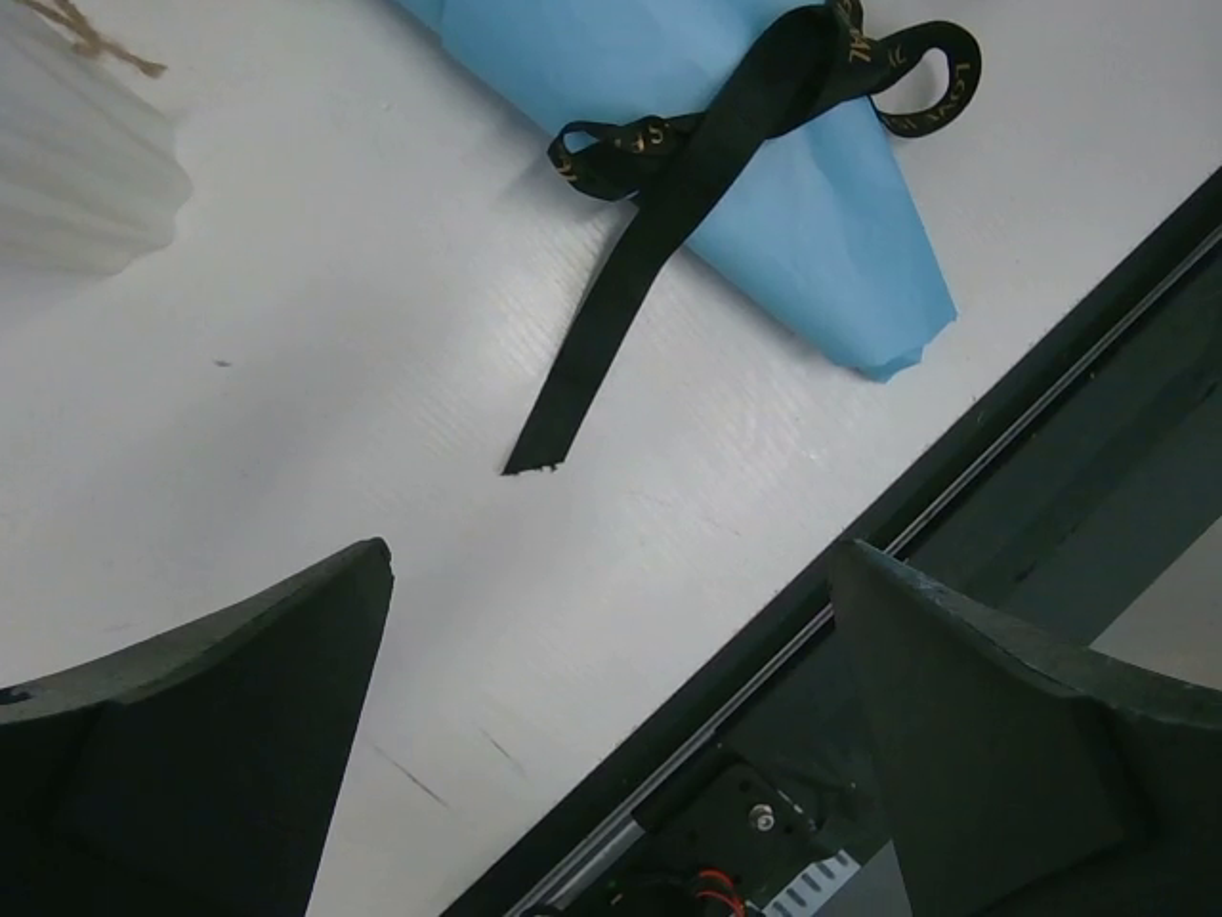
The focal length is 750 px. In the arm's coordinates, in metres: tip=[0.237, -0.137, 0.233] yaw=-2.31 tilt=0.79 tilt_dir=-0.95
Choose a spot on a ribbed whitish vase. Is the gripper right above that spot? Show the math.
Ribbed whitish vase: at (96, 186)
Going straight down, the gripper lands at: (516, 455)
Error right in the image ≈ -0.144 m
Error up in the image ≈ 0.100 m
Image right, in the arm's axes = (cos(yaw), sin(yaw)) = (cos(-2.31), sin(-2.31)) = (-0.674, -0.739)
Image up, in the arm's axes = (-sin(yaw), cos(yaw)) = (0.739, -0.674)
Move = error right × image right + error up × image up = -0.144 × (-0.674, -0.739) + 0.100 × (0.739, -0.674) = (0.171, 0.039) m
Target = tip + move = (0.237, -0.137) + (0.171, 0.039) = (0.408, -0.098) m
Distance to move = √(0.171² + 0.039²) = 0.175 m
Lined up (within 0.02 m)? 0.175 ≥ 0.02, so no
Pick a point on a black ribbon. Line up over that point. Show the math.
Black ribbon: at (812, 62)
Going straight down, the gripper lands at: (516, 455)
Error right in the image ≈ 0.112 m
Error up in the image ≈ 0.162 m
Image right, in the arm's axes = (cos(yaw), sin(yaw)) = (cos(-2.31), sin(-2.31)) = (-0.674, -0.739)
Image up, in the arm's axes = (-sin(yaw), cos(yaw)) = (0.739, -0.674)
Move = error right × image right + error up × image up = 0.112 × (-0.674, -0.739) + 0.162 × (0.739, -0.674) = (0.044, -0.192) m
Target = tip + move = (0.237, -0.137) + (0.044, -0.192) = (0.281, -0.329) m
Distance to move = √(0.044² + (-0.192)²) = 0.197 m
Lined up already (within 0.02 m)? 0.197 ≥ 0.02, so no
